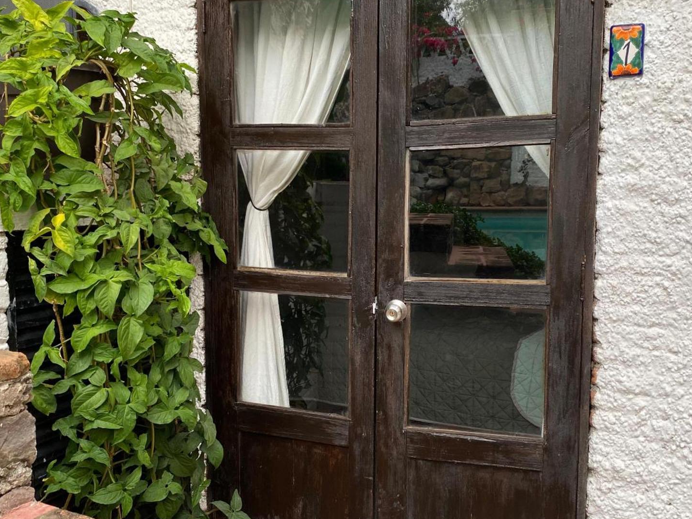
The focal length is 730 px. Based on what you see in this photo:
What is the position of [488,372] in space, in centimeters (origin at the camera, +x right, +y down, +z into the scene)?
(50, 40, 257)

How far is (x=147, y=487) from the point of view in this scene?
8.35 feet

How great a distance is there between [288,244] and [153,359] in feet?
2.16

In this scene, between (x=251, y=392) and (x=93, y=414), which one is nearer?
(x=93, y=414)

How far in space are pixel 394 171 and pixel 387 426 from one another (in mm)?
926

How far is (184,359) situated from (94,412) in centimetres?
36

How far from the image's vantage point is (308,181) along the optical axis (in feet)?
9.01

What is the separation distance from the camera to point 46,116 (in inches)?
86.5

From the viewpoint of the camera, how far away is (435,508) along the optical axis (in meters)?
2.64

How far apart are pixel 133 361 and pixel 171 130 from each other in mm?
957

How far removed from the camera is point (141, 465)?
101 inches

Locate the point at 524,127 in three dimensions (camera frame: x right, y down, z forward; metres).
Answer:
(0.59, -0.44, 2.43)

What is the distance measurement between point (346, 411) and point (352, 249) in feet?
2.03

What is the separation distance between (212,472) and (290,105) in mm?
1499

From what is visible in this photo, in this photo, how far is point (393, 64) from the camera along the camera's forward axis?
2.56 meters

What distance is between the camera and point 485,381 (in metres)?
2.57

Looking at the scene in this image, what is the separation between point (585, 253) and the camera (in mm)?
2397

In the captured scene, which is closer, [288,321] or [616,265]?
[616,265]

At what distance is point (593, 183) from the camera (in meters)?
2.37

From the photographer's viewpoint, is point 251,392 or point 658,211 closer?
point 658,211

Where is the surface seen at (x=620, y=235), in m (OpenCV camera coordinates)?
(0.88, -0.08, 2.35)
